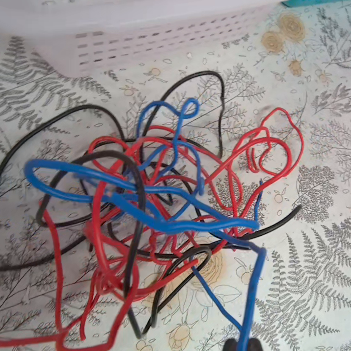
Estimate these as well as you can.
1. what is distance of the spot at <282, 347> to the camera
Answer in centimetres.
Somewhere near 23.2 centimetres.
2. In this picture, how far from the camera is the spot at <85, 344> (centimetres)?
The depth is 22.3 centimetres.
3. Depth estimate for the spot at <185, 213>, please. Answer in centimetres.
Estimated at 25.5 centimetres.
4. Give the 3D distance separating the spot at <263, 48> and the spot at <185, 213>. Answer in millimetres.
Roughly 200 millimetres in a straight line.
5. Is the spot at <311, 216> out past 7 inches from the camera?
yep
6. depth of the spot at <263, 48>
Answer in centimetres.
Around 31.5 centimetres.
